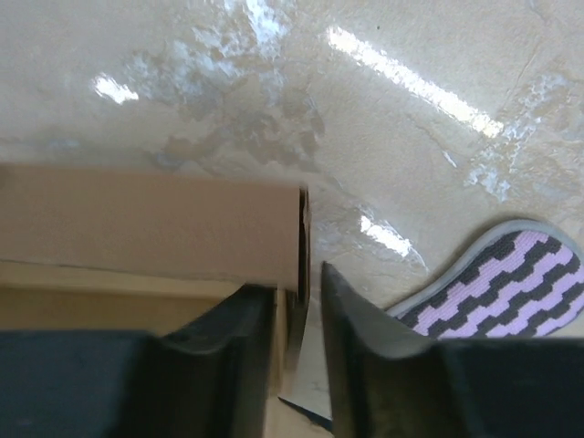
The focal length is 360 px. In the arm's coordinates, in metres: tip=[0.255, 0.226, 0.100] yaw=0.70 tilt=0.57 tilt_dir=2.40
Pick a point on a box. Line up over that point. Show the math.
Box: at (106, 248)
Going straight down, the gripper lands at: (308, 209)
Error right in the image: about -0.053 m
Error up in the image: about 0.024 m (measured parallel to the ground, though from here the point appears below the landing spot)
Image right, in the arm's axes = (cos(yaw), sin(yaw)) = (cos(0.70), sin(0.70)) = (0.765, 0.644)
Image up, in the arm's axes = (-sin(yaw), cos(yaw)) = (-0.644, 0.765)
Move = error right * image right + error up * image up = -0.053 * (0.765, 0.644) + 0.024 * (-0.644, 0.765) = (-0.056, -0.016) m
Goal = tip + move = (0.255, 0.226) + (-0.056, -0.016) = (0.199, 0.210) m
Distance to move = sqrt((-0.056)^2 + (-0.016)^2) = 0.058 m
Already lined up (within 0.02 m)? 0.058 >= 0.02, so no
